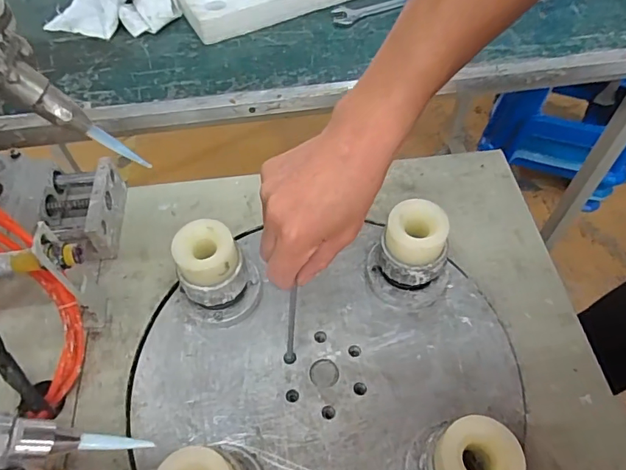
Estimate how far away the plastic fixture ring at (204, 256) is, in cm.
41.3
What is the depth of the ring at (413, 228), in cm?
41.9
